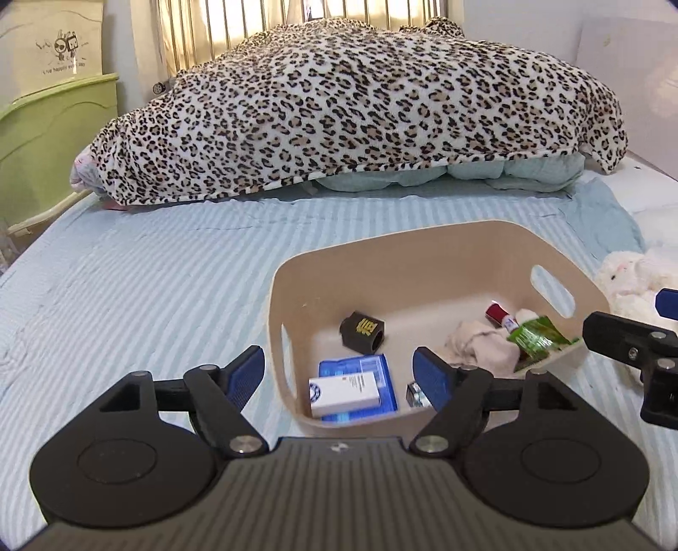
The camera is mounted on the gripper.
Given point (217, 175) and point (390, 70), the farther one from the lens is point (217, 175).
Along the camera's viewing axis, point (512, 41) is 88.3 centimetres out.
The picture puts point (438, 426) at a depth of 6.6 centimetres.
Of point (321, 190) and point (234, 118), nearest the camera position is point (234, 118).
